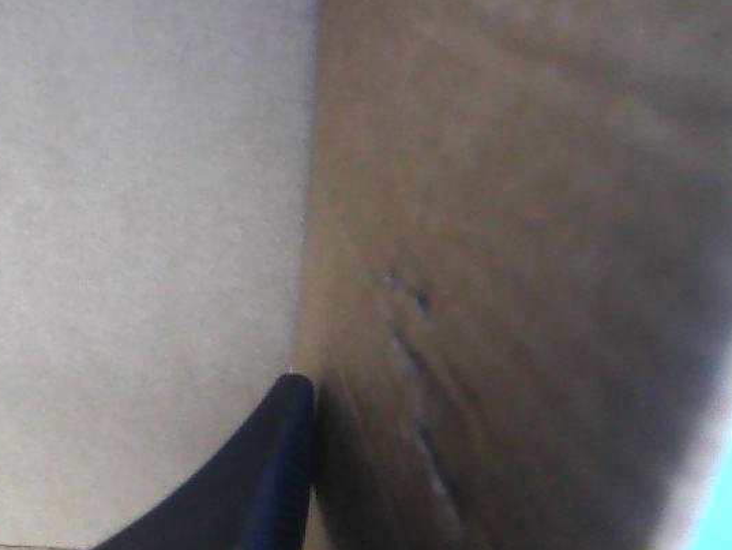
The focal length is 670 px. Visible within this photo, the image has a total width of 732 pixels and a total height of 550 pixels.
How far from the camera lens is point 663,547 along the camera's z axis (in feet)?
0.21

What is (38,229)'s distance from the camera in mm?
151

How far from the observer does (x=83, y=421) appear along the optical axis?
0.17 meters

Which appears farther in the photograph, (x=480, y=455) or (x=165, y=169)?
(x=165, y=169)

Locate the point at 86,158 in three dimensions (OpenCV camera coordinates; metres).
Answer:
(-0.061, -0.025, 0.147)

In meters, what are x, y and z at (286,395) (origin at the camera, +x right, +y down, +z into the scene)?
(-0.013, 0.019, 0.109)

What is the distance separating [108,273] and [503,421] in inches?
4.42

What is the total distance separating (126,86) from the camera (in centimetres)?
14.2

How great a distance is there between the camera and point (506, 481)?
71 millimetres

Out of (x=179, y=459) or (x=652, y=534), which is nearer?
(x=652, y=534)

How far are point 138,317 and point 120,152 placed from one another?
0.04 m

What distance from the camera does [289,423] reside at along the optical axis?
9.9cm

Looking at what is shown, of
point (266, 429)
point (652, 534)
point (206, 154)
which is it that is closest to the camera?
point (652, 534)

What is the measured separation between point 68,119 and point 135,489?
92 millimetres

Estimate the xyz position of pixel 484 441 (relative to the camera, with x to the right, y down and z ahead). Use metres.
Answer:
(0.013, 0.018, 0.074)

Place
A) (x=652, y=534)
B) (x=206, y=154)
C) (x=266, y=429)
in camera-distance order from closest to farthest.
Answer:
(x=652, y=534), (x=266, y=429), (x=206, y=154)

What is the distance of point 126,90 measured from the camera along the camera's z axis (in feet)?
0.47

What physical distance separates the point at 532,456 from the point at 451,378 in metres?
0.01

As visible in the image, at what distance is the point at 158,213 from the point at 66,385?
0.05 m

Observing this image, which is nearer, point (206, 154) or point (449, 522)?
point (449, 522)

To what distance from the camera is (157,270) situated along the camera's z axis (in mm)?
155

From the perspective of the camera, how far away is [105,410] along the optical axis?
6.55 inches

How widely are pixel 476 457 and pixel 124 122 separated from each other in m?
0.11
